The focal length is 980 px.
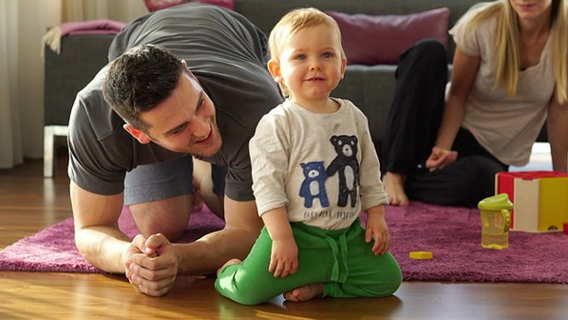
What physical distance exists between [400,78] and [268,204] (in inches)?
52.0

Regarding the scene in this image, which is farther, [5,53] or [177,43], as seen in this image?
[5,53]

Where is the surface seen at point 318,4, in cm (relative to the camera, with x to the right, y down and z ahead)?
(15, -68, 429)

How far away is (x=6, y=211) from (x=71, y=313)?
1191 millimetres

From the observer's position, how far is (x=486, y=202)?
2330 mm

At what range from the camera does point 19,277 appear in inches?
82.3

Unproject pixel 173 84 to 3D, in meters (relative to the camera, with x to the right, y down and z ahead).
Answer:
(-0.20, -0.14, 1.82)

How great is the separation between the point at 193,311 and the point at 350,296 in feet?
1.02

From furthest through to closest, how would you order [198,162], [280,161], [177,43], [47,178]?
1. [47,178]
2. [198,162]
3. [177,43]
4. [280,161]

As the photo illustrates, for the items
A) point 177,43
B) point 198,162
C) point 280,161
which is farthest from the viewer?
point 198,162

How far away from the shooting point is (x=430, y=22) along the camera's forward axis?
13.4 feet

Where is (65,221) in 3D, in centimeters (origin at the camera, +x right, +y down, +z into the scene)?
(-60, 17, 270)

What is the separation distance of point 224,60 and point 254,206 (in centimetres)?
35

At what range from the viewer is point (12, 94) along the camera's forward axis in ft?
13.6

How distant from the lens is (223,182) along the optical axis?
2522 millimetres

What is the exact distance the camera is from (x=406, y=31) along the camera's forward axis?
4.06 metres

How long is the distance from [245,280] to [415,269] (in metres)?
0.43

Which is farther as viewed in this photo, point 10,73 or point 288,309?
point 10,73

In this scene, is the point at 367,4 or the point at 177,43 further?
the point at 367,4

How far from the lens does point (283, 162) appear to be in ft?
6.04

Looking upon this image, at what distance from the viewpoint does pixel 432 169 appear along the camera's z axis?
9.72 ft

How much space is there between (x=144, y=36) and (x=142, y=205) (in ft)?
1.36

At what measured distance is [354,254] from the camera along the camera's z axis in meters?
1.90
